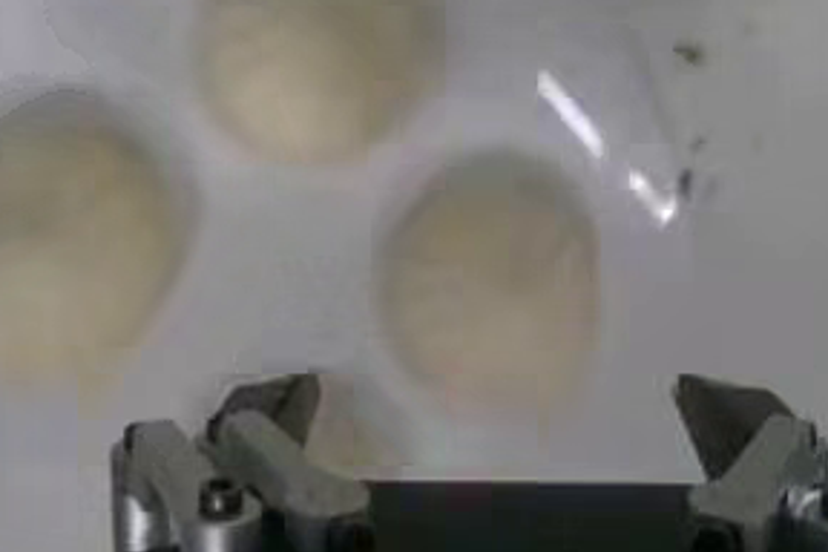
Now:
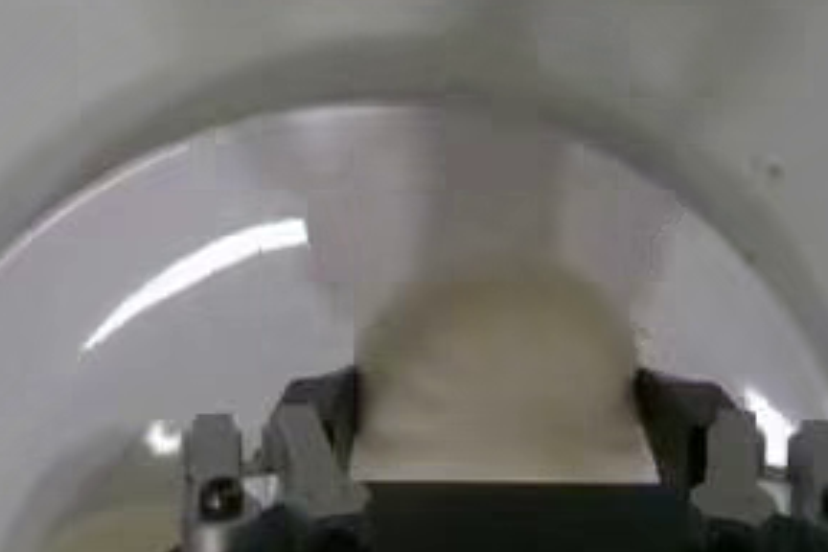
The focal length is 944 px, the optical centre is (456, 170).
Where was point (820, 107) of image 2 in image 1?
out of view
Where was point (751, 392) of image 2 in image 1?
[582, 104]
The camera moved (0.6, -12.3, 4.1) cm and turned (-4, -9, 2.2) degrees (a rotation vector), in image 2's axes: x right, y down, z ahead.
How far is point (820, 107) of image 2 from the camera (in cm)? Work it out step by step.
In image 1: out of view, so can't triangulate
Depth by eye ≈ 32.3 cm
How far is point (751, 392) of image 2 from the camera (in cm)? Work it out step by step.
In image 1: (582, 104)
Lens distortion: small
With the camera's turn undone = (582, 104) rotated by (4, 9, -2.2) degrees = (735, 26)
Disparity in y = 26 - 392 = -366 px
Pixels from centre = 26 - 170 = -144 px
Depth = (focal length · move down - pixels from centre · move ahead) / disparity = (944 · (-12.3) - (-144) · 4.1) / (-366) = (-11611.2 - (-590.4)) / (-366) = -11020.8 / (-366) = 30.1 cm
